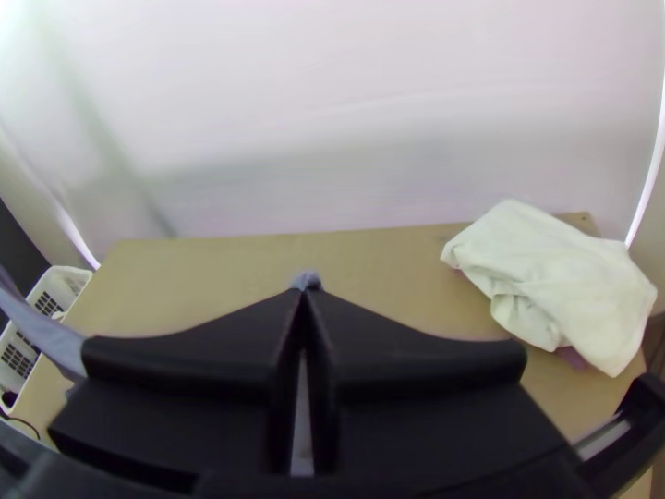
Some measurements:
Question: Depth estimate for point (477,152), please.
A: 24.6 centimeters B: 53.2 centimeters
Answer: B

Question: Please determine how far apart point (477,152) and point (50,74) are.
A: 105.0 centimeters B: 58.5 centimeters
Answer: A

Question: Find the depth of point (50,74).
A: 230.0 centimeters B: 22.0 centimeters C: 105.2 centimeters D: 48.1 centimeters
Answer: D

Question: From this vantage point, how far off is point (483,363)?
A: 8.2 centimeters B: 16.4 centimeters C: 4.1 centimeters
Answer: C

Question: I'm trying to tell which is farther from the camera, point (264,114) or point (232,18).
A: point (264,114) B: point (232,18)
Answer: A

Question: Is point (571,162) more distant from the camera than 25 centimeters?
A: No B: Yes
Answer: B

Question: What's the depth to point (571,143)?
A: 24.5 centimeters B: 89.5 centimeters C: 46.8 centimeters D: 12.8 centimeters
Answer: C

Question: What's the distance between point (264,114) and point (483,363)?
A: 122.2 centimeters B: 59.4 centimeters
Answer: B

